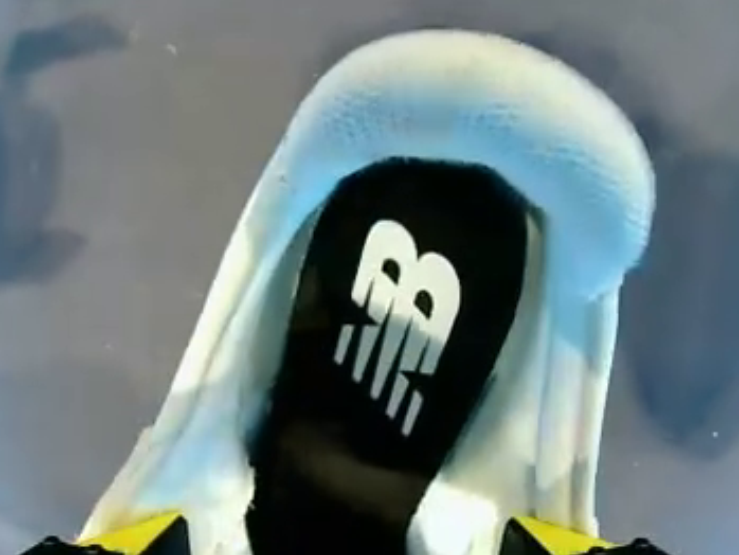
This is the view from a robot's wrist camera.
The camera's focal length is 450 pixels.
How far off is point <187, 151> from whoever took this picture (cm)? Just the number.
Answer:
15.9
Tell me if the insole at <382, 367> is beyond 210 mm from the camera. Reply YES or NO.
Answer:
NO
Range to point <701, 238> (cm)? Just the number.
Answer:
15.3
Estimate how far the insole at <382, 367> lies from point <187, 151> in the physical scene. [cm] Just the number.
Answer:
11.1
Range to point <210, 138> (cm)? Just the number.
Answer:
15.8
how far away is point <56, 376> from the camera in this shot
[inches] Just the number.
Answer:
6.9
